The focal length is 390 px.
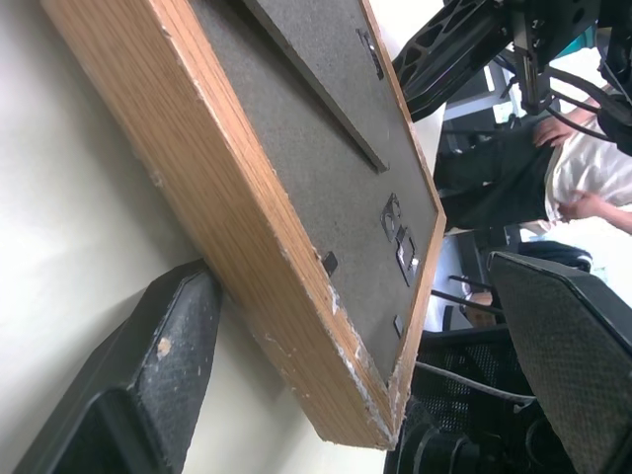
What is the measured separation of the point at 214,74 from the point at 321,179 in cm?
4.4

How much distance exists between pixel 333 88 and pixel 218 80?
0.194ft

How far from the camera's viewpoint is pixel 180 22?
0.067 meters

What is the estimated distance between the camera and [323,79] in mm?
125

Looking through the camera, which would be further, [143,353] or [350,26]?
[350,26]

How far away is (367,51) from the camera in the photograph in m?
0.174

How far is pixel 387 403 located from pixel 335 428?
0.048ft

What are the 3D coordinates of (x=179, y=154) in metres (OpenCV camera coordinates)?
(-0.025, -0.016, 0.072)

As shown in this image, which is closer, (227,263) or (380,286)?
(227,263)

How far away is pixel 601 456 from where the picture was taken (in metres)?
0.062

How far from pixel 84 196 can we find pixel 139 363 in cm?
4.3

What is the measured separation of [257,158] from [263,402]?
7.5 cm

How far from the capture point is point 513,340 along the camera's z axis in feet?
0.289

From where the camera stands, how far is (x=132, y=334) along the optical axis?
6.4cm

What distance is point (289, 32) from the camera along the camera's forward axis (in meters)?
0.109

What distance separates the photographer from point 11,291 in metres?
0.070

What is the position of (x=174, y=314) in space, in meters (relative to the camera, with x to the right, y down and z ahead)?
(-0.025, 0.013, 0.068)

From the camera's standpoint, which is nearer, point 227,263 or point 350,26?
point 227,263

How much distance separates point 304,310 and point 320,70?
0.080 m

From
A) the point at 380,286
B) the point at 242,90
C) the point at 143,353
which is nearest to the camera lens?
the point at 143,353

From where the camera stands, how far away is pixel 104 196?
8.5cm

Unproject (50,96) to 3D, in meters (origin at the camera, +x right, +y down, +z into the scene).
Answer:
(-0.054, -0.029, 0.078)

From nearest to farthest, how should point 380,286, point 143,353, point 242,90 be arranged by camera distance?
1. point 143,353
2. point 242,90
3. point 380,286
